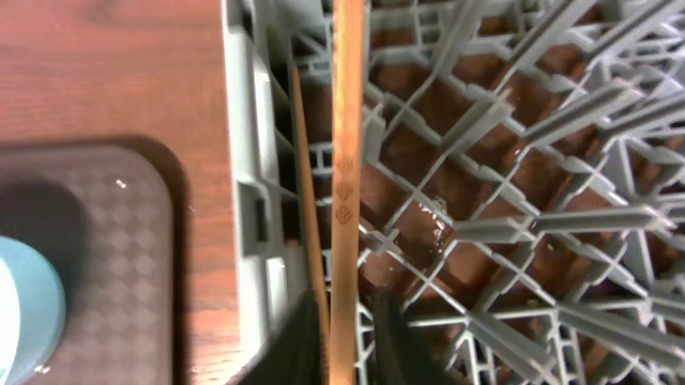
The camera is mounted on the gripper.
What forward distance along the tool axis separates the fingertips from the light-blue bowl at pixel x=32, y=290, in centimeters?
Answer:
8.7
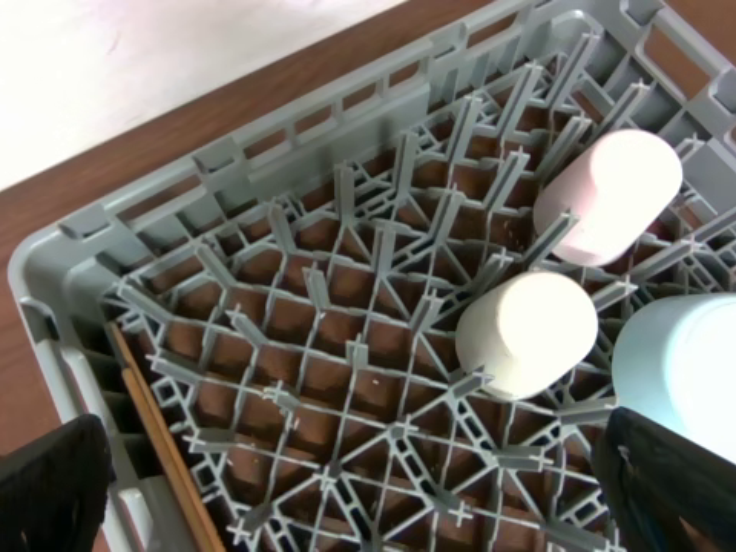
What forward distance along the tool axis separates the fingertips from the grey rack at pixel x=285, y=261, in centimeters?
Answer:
29.1
